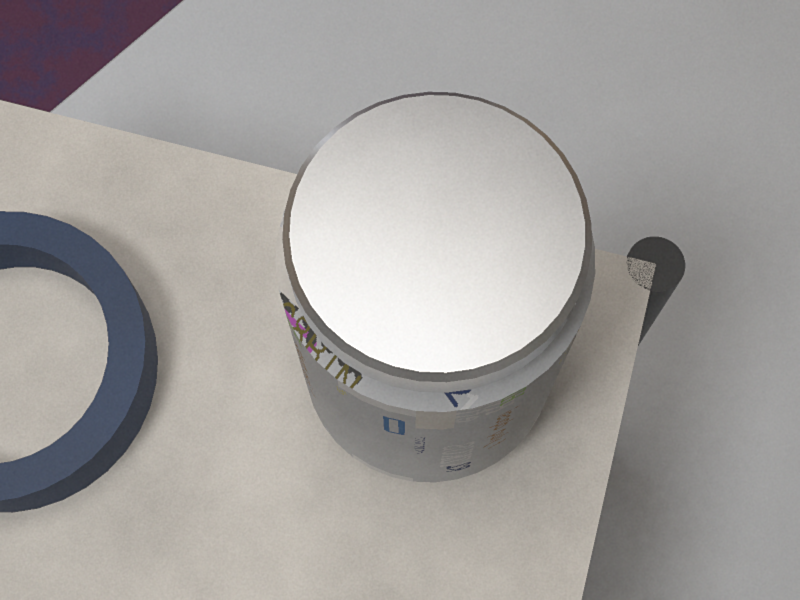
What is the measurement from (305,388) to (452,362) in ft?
0.475

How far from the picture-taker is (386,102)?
13.35 inches

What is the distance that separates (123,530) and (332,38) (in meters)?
0.439

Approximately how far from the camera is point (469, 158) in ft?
1.095

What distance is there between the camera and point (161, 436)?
44.9 cm

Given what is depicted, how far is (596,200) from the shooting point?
771 mm

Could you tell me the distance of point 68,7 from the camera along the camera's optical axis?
162.3 cm

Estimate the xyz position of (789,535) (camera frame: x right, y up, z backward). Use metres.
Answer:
(0.213, -0.129, -0.712)

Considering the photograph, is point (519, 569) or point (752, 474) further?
point (752, 474)

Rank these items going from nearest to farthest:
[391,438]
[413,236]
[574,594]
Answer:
[413,236] → [391,438] → [574,594]

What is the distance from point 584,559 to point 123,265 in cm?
19.2

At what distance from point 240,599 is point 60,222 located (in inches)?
5.60

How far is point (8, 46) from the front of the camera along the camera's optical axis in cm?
160.7

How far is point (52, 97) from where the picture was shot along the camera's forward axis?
1586mm

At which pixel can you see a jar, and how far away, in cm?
[434,280], 32.4 cm

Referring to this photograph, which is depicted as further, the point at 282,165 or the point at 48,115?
the point at 282,165

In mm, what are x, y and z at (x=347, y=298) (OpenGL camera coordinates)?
(-13, 0, -323)

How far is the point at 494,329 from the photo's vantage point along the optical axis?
1.050 ft
